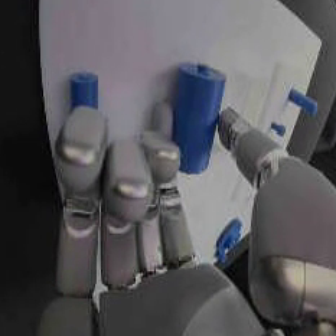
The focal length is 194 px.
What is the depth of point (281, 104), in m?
0.251
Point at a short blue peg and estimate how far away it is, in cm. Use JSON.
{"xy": [85, 89], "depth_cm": 8.1}
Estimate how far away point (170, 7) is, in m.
0.103
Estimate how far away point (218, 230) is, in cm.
30.4
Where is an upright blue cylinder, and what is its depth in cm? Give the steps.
Location: (198, 114)
Edge pixels: (173, 115), (217, 123)
Apparent span = √((217 - 173)² + (123 - 115)²) = 45 px
True span ≈ 3.0 cm
Depth = focal length · true span / apparent span = 194 · 3.0 / 45 = 12.9 cm
